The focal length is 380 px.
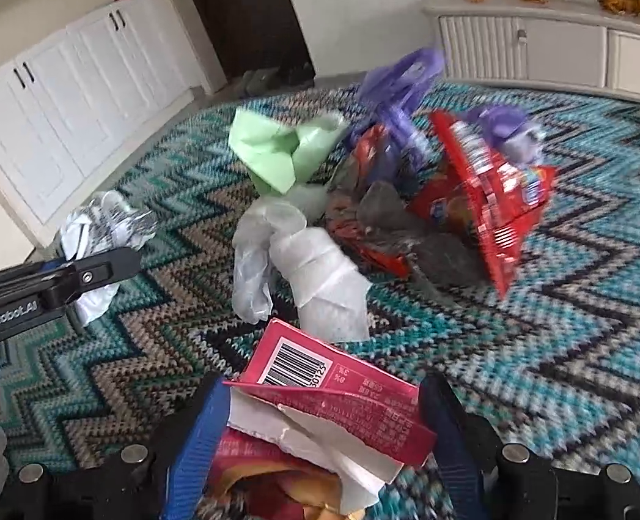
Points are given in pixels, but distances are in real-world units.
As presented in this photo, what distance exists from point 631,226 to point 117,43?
2.50 meters

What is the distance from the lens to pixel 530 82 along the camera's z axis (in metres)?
1.06

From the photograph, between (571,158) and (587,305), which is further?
(571,158)

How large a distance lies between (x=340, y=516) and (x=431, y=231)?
0.13 metres

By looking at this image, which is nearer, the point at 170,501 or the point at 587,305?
the point at 170,501

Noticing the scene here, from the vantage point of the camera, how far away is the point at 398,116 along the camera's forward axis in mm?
211

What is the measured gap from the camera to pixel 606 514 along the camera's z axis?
0.05 meters

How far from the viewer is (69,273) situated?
0.525 feet

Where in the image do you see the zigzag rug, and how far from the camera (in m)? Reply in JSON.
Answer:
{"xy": [606, 299], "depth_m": 0.138}

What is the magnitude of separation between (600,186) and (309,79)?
1.90 m

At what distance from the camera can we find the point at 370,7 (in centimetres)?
130.6

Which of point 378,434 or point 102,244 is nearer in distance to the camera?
point 378,434

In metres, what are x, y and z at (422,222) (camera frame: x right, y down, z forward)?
(0.050, -0.018, 0.179)

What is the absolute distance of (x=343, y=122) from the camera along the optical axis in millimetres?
237

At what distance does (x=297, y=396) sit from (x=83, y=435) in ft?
0.52

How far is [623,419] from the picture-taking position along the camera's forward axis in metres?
0.10

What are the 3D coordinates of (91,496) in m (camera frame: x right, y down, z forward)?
(-0.050, 0.050, 0.059)

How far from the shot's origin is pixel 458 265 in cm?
16.6
